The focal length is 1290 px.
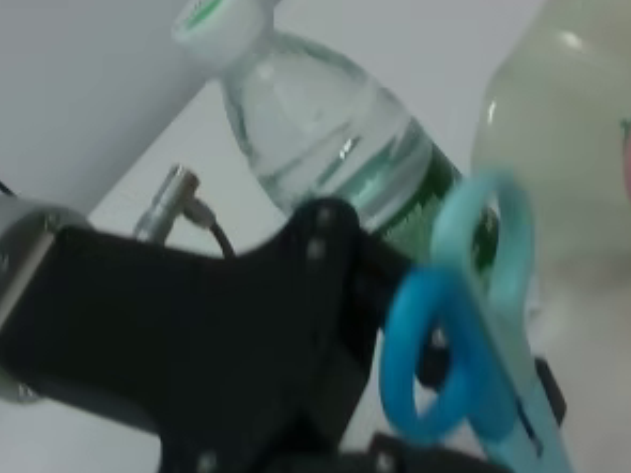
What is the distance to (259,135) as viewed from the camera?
46.2 centimetres

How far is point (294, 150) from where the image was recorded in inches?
18.14

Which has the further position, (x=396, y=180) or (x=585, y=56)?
(x=585, y=56)

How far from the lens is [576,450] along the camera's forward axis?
454 millimetres

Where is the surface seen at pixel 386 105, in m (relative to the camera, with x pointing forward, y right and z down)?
(0.470, 0.025, -0.047)

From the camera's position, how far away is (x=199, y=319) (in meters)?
0.345

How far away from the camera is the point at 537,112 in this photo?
1.738 feet

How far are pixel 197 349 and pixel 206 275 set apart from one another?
23 mm

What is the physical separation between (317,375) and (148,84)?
62.8cm

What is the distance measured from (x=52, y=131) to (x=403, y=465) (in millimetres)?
644

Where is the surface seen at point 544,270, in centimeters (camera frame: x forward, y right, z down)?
(52.9, 9.1, 1.4)

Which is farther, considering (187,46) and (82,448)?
(82,448)

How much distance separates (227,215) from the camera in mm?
752

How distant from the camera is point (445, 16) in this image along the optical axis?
740mm

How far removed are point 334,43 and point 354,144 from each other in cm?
36.5

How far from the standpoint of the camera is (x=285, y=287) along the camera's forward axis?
0.337 metres

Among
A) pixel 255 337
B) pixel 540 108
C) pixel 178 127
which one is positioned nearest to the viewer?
pixel 255 337

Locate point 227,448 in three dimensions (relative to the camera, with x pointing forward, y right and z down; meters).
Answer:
(0.320, -0.022, 0.053)

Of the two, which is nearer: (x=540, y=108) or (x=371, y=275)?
(x=371, y=275)

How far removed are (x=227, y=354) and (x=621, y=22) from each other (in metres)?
0.283

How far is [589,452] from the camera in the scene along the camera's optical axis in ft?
1.476

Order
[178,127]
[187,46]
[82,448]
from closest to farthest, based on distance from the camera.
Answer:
[187,46], [82,448], [178,127]

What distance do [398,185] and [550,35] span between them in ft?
0.400
